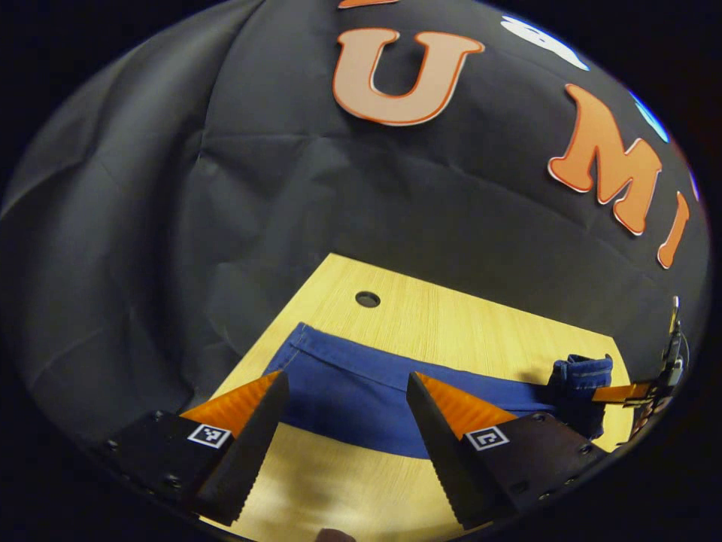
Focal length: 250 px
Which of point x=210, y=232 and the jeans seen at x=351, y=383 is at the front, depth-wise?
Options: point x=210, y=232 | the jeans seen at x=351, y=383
the jeans seen at x=351, y=383
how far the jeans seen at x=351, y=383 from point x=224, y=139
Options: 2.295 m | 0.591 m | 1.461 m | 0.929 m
0.591 m
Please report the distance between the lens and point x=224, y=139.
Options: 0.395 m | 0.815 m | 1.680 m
0.395 m
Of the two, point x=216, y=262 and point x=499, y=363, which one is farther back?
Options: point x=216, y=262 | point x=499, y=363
point x=216, y=262
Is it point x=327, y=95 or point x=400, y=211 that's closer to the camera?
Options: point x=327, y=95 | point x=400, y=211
point x=327, y=95
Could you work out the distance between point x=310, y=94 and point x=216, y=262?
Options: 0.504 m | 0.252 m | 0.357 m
0.504 m
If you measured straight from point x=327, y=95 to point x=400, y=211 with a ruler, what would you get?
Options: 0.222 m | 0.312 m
0.312 m
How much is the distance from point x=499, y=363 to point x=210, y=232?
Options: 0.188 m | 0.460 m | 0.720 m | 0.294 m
0.720 m
